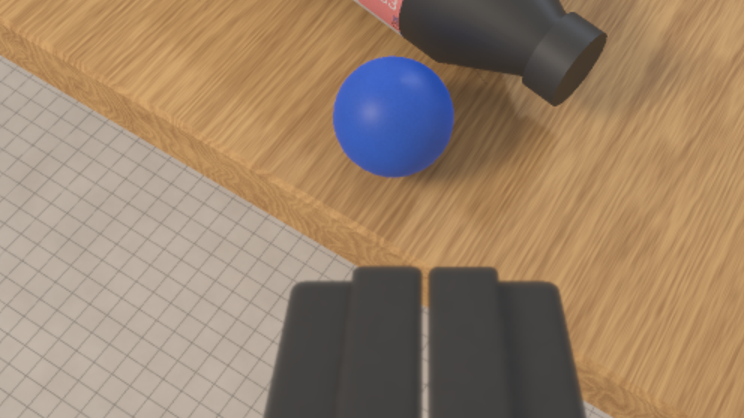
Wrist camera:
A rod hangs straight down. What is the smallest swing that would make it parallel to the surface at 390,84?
Roughly 83°.
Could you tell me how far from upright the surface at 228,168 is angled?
Roughly 0°.
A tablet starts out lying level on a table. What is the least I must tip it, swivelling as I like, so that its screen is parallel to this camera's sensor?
Roughly 29°.
